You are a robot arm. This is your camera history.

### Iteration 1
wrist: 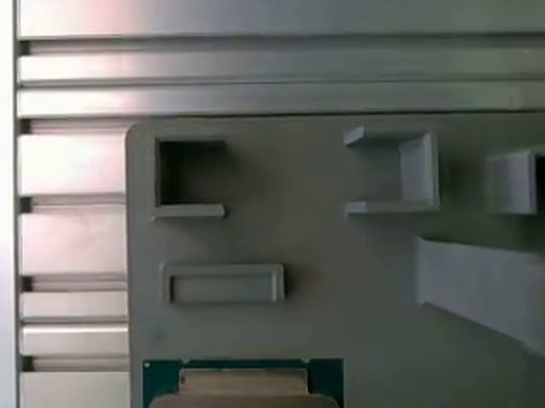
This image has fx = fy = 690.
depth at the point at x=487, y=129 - 348 mm

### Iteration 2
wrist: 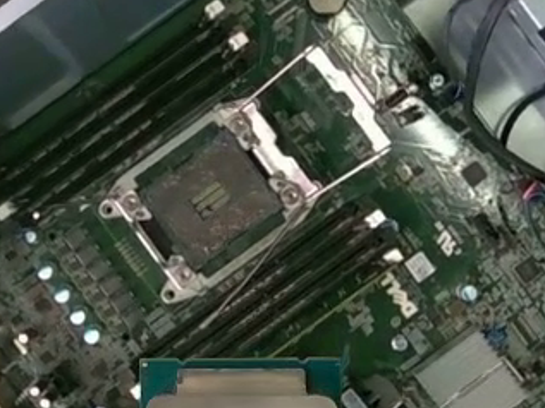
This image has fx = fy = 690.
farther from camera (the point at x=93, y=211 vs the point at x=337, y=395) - the point at x=93, y=211
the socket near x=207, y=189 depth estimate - 358 mm

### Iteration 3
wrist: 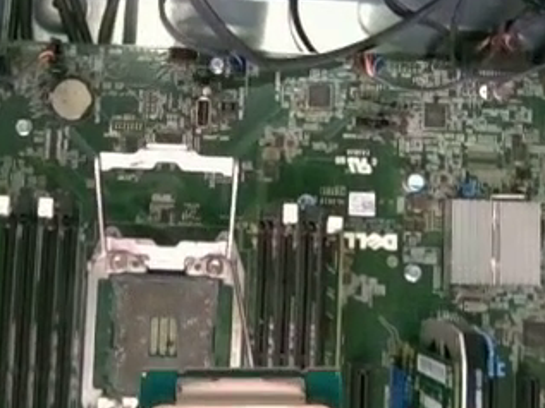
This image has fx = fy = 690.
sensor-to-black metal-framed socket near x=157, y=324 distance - 326 mm

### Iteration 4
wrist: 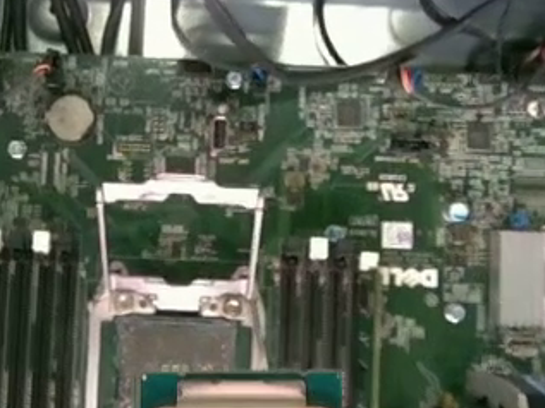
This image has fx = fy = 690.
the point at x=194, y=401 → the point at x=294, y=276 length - 150 mm
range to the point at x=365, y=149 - 308 mm

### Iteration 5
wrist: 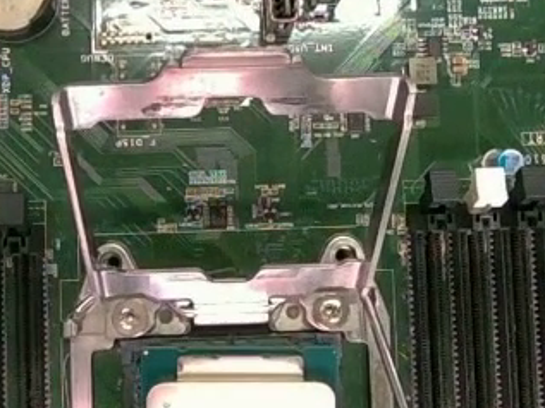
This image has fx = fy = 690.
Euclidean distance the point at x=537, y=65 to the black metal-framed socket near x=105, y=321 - 122 mm
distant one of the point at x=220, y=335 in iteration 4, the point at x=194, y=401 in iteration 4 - the point at x=220, y=335 in iteration 4
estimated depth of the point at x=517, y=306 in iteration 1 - 220 mm
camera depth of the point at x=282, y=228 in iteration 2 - 362 mm
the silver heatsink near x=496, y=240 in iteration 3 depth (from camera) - 339 mm
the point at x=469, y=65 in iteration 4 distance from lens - 329 mm
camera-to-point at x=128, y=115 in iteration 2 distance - 354 mm
